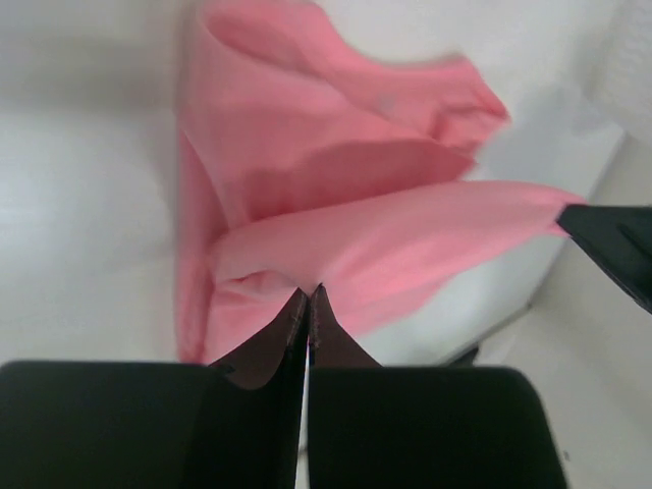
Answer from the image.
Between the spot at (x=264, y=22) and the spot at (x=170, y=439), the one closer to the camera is the spot at (x=170, y=439).
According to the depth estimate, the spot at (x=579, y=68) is 363 mm from the camera.
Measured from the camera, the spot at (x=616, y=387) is 698 mm away.
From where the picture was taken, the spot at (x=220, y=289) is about 223 mm away.
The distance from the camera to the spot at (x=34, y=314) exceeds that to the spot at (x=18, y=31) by 51 mm.
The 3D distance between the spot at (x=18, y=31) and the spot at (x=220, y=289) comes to 139 mm.
